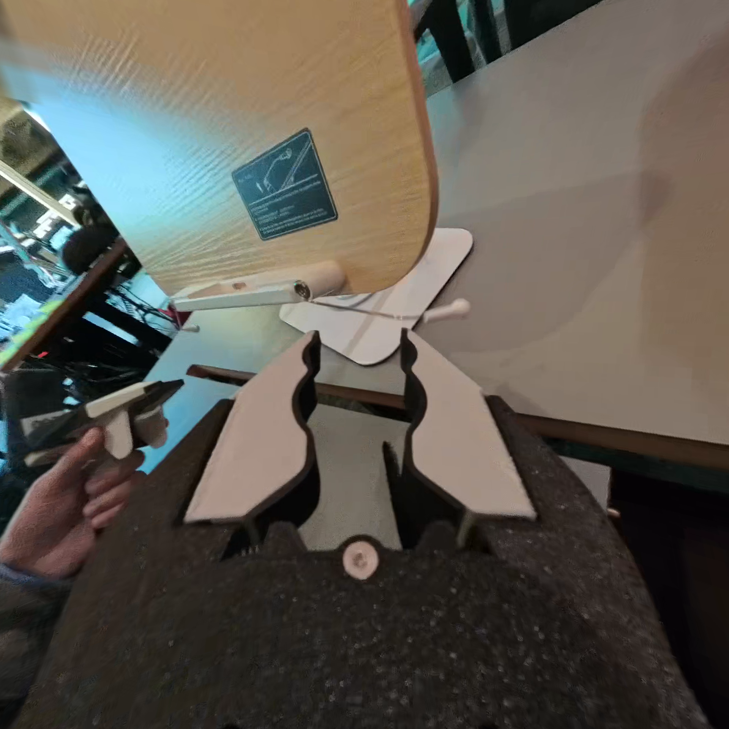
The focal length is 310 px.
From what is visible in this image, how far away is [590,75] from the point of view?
1.062 feet

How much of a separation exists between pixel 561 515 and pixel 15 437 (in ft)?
1.516

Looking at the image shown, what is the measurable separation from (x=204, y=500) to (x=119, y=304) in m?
3.127

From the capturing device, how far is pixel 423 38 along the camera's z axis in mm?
2770

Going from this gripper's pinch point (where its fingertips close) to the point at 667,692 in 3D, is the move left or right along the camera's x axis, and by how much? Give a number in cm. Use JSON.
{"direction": "right", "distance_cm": 4.2}

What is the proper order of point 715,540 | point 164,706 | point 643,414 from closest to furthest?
point 164,706
point 715,540
point 643,414

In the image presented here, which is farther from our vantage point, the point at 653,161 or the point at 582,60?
the point at 582,60

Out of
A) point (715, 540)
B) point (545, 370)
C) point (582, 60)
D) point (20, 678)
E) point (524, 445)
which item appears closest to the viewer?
point (524, 445)

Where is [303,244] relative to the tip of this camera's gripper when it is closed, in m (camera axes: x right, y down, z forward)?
(-0.036, -0.057, 0.031)

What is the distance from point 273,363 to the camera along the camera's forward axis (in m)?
0.109

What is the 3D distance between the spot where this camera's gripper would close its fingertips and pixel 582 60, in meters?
0.456

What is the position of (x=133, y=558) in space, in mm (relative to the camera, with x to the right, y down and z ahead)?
(-42, 35, 56)

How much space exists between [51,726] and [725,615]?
0.655 feet

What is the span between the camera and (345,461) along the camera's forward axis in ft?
0.776

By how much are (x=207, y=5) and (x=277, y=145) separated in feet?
0.182

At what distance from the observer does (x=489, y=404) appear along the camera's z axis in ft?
0.295

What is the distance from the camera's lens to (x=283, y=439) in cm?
7.9

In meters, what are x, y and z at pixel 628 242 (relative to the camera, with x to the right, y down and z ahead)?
(0.178, -0.083, 0.206)

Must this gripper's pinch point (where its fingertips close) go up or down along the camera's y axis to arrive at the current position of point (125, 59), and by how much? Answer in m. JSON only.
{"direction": "up", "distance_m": 0.159}

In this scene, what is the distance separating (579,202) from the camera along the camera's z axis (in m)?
0.245

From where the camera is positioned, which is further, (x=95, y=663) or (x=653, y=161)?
(x=653, y=161)

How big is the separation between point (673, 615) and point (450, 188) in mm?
388

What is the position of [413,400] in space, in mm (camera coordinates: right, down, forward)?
(17, 13, 106)

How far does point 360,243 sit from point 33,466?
0.389m

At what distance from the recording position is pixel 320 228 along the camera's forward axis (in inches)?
6.65

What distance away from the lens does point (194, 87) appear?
0.160 meters

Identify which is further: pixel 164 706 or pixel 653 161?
pixel 653 161
